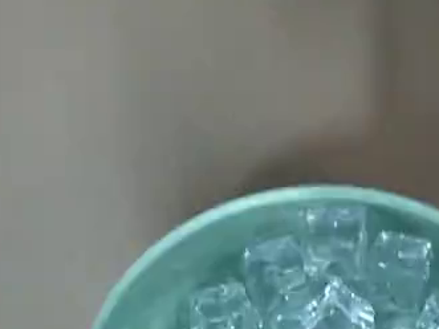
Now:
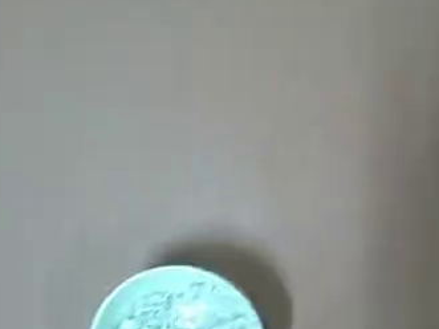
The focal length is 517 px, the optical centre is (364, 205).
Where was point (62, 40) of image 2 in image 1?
out of view
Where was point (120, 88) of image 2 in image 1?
out of view
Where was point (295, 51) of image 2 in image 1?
out of view
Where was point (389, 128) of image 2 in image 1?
out of view
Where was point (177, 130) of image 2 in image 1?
out of view
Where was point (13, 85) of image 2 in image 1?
out of view
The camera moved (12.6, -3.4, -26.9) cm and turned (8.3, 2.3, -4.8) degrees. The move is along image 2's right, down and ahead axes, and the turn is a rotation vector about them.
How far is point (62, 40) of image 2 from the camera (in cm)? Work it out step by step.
Same point in image 1: out of view, so can't triangulate
Depth by eye ~ 42.7 cm
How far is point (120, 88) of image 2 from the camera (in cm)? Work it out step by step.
Same point in image 1: out of view, so can't triangulate
Depth by eye ~ 43.2 cm
